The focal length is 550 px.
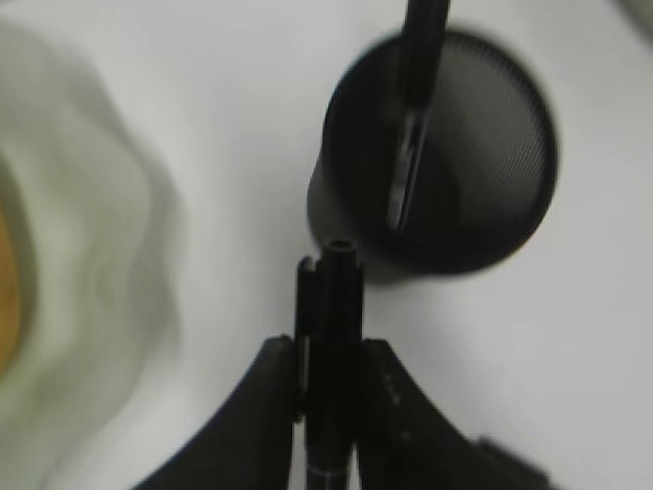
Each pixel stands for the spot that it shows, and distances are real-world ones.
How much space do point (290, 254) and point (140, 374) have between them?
0.282 ft

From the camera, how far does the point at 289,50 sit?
25.8cm

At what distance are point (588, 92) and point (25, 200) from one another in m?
0.265

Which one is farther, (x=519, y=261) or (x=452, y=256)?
(x=519, y=261)

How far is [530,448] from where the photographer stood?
26.7 centimetres

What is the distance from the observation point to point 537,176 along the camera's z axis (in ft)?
0.560

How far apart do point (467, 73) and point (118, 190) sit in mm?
157

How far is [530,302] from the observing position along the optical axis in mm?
269

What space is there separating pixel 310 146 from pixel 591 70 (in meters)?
0.142

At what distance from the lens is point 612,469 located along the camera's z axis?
0.889 ft

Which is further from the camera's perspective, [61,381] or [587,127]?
[587,127]

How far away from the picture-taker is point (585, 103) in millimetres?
272

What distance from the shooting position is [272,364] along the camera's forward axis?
103 mm

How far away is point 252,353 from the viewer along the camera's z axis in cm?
25.6

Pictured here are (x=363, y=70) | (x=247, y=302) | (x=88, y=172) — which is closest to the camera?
(x=363, y=70)

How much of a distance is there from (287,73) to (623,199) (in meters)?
0.173

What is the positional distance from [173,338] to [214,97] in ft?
0.367

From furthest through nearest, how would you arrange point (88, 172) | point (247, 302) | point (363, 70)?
point (247, 302)
point (88, 172)
point (363, 70)

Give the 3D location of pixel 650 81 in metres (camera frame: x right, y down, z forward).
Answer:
(0.158, -0.080, 0.275)

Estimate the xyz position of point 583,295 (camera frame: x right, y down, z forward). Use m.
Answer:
(0.123, 0.024, 0.272)

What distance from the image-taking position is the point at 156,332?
251 millimetres

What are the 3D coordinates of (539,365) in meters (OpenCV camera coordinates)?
(0.101, 0.057, 0.269)
